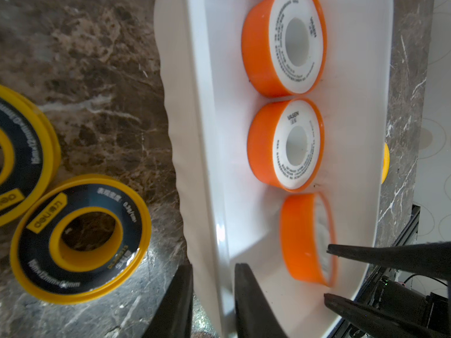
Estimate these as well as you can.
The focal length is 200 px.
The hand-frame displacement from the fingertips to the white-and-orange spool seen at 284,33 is 2.0in right, 3.9in up and 3.9in forward.
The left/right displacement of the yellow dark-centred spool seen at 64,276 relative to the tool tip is 2.6in left.
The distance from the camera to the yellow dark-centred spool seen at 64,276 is 3.5in.
